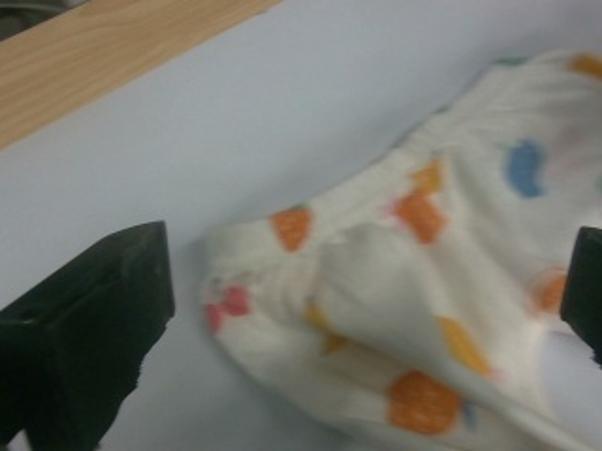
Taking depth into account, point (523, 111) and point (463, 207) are 6.1 cm apart.
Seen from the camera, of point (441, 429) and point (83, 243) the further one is point (83, 243).
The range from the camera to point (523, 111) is 18.2 cm.
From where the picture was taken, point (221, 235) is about 16.7 cm away.
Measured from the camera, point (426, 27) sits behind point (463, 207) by 5.6 cm.
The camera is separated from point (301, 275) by 16.2 cm.
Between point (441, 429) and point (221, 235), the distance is 11.2 cm.
